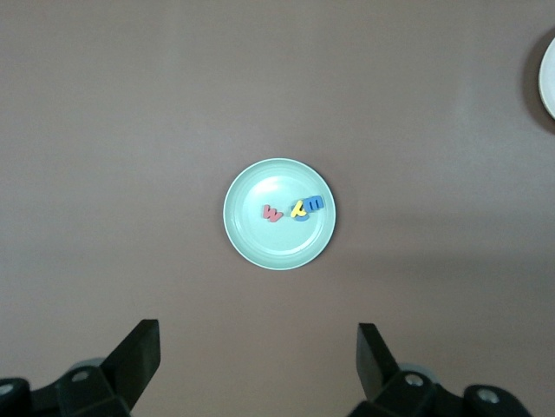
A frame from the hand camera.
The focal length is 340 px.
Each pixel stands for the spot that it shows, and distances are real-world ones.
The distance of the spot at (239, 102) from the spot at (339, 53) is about 19.6 centimetres.
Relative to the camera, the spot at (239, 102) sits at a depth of 61.0 centimetres.
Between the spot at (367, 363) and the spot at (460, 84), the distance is 59.3 centimetres.
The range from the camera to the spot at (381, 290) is 62.1 centimetres.
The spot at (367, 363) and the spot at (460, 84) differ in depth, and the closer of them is the spot at (367, 363).
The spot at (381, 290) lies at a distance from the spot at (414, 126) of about 30.1 centimetres.
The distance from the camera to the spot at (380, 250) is 61.5 centimetres.
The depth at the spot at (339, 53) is 58.8 centimetres.
